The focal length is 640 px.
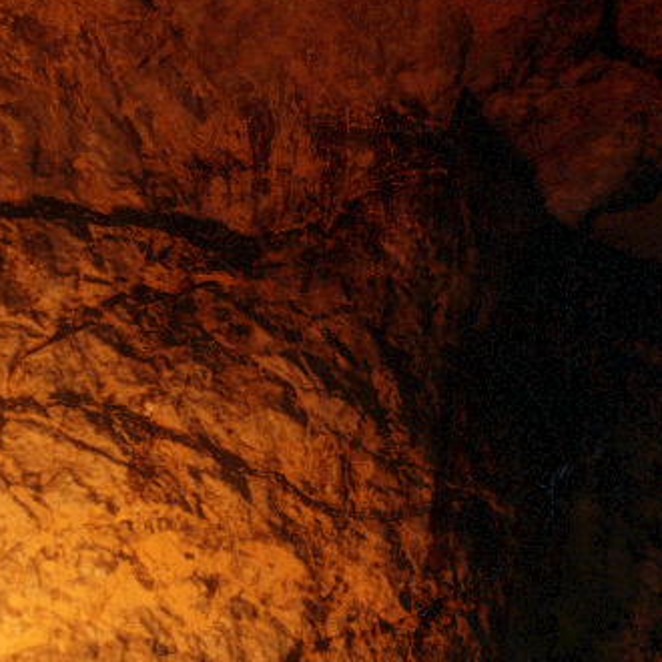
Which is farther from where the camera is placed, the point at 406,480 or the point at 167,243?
the point at 167,243

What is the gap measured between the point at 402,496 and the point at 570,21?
84.7 inches

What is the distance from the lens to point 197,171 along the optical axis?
3.42m

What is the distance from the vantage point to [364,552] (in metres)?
3.04

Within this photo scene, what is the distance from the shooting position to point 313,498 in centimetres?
307

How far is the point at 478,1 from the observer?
2.68 m

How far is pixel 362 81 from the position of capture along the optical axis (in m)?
3.11

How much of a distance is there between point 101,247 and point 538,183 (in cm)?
233

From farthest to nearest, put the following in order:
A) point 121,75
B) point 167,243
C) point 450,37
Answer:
point 167,243 → point 121,75 → point 450,37

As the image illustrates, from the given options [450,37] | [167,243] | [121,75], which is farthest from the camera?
[167,243]

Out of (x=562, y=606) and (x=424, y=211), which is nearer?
(x=424, y=211)

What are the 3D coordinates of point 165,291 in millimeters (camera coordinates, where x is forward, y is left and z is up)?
(3291, 854, 183)

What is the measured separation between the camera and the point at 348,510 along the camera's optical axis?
3080 mm

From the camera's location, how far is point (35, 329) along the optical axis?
309 centimetres

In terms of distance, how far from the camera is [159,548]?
2.93 meters

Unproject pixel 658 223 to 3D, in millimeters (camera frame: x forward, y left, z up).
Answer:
(3786, -1827, 574)

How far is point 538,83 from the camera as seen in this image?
304cm

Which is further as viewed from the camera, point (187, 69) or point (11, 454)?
point (187, 69)

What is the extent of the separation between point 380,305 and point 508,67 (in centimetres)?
119

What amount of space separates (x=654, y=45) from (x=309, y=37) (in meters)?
1.41

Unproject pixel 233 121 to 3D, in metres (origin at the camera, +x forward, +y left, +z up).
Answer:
(3.41, 0.51, 1.05)

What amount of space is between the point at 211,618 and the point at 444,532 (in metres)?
1.21

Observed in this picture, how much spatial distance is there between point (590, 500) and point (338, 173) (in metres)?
2.30
